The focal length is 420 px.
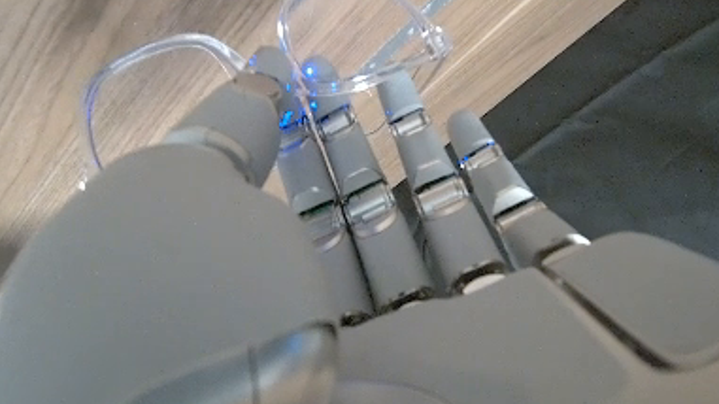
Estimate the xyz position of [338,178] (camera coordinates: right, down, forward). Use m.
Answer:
(-0.006, -0.007, 0.126)

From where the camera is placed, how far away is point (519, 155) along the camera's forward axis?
512mm

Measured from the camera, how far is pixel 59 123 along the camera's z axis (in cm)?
22.4

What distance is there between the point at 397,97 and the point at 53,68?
0.556 ft

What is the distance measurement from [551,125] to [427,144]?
0.423 m

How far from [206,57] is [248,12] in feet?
0.113

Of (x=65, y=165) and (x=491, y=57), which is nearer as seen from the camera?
(x=65, y=165)

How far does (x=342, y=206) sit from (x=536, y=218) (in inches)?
2.09

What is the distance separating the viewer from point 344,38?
288 mm

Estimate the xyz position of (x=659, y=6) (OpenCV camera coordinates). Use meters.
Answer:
(0.323, -0.193, 0.458)

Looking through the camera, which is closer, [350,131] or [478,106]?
[350,131]

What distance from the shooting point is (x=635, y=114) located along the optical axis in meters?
0.458

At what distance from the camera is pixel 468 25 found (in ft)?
1.159

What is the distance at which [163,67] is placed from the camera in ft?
0.752

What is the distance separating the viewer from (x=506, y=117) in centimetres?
52.5

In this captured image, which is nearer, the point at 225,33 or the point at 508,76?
the point at 225,33

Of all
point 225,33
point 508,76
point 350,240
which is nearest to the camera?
point 350,240

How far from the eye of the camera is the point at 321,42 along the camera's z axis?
27.9 centimetres

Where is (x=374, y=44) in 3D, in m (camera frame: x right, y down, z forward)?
(0.011, -0.106, 0.310)

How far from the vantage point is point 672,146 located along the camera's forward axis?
439mm

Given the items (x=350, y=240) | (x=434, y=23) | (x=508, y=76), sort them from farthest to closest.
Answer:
(x=508, y=76) → (x=434, y=23) → (x=350, y=240)

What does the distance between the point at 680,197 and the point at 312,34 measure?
40.3 cm

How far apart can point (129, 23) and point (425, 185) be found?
16.6 cm
